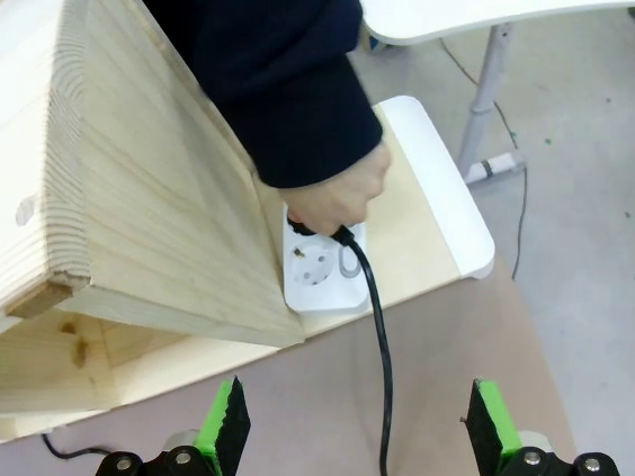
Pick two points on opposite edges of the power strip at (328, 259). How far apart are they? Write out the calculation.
True size ≈ 6.1 cm
Endpoints: (282, 261), (356, 259)
Apparent size = √((356 - 282)² + (261 - 259)²) = 74 px
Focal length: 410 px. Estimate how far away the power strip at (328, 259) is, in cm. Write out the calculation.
Distance from the camera = focal length × true size / apparent size = 410 × 6.1 / 74 = 33.8 cm
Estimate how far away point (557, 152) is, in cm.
137.9
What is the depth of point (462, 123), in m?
1.488
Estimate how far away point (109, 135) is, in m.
0.126
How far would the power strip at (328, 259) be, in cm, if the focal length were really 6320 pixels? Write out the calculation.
Distance from the camera = focal length × true size / apparent size = 6320 × 6.1 / 74 = 521.0 cm
